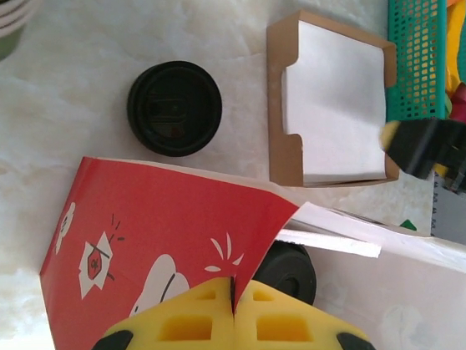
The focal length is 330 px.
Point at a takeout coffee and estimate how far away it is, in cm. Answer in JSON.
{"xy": [175, 108], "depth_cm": 32.2}
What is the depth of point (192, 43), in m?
0.359
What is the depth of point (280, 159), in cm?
40.4
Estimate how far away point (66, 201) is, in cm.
28.7
